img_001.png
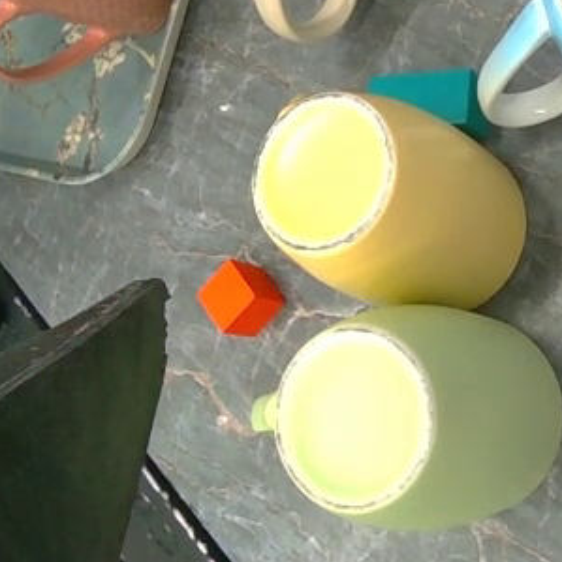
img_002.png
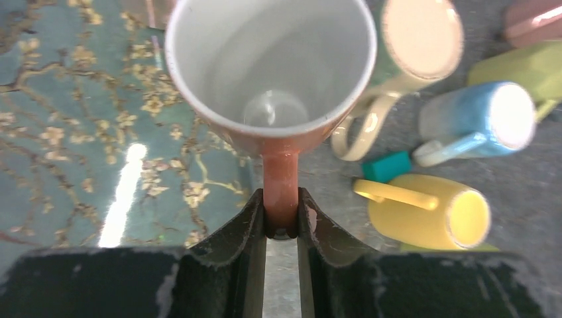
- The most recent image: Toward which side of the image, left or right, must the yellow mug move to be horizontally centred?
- Left.
